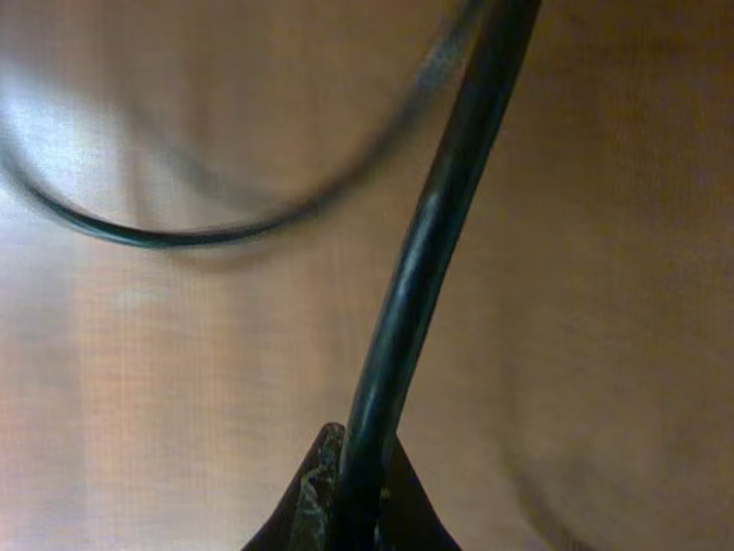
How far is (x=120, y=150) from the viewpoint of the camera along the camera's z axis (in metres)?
0.182

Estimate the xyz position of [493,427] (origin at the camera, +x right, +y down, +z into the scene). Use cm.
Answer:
(4.3, 5.2, 16.9)

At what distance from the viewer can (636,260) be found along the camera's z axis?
16.6 centimetres

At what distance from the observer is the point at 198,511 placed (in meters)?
0.176

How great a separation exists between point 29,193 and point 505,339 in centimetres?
18.2

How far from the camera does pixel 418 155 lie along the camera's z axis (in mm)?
173

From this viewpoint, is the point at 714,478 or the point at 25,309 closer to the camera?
the point at 714,478

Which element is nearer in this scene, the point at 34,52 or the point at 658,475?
the point at 658,475

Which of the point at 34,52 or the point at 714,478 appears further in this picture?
the point at 34,52

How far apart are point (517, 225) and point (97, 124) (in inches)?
6.17

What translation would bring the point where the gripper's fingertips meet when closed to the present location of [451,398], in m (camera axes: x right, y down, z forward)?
(0.030, 0.008, 0.075)

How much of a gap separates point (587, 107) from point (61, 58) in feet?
0.629

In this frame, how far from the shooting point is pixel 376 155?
0.174m

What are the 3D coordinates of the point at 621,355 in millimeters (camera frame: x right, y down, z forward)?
(86, 27, 166)

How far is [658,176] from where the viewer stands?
166 millimetres

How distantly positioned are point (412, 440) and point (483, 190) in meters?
0.089

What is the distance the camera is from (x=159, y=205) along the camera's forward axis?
18.0 centimetres

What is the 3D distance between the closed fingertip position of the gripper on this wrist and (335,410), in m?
0.080

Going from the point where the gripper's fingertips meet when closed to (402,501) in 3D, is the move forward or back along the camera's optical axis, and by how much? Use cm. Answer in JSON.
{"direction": "back", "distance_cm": 3.0}

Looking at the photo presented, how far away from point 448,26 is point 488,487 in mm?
160

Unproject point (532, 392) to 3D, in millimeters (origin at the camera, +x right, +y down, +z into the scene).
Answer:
(56, 40, 168)

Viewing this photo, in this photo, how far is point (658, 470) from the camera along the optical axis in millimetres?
164

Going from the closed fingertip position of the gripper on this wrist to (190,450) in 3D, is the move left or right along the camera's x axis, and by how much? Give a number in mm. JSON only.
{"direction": "left", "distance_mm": 62}

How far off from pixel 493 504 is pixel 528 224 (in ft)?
0.316

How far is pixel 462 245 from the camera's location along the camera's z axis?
0.562 ft
